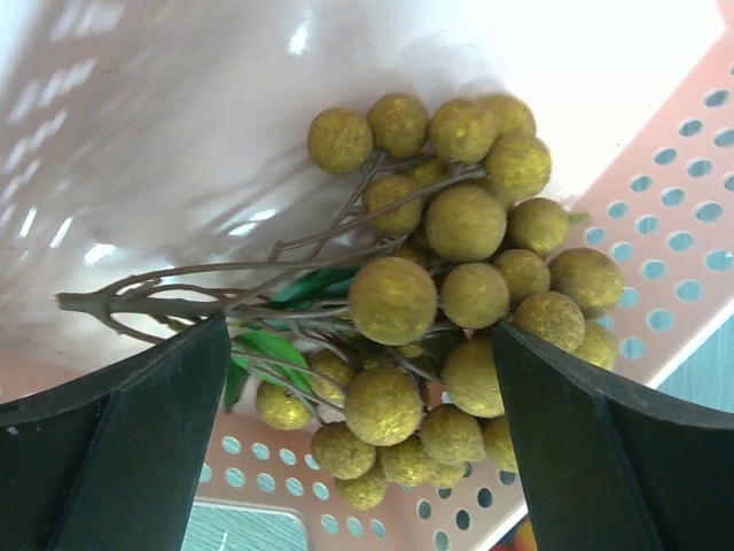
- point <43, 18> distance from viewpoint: 12 cm
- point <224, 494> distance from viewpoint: 18 cm
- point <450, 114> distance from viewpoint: 15 cm
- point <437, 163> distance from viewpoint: 16 cm
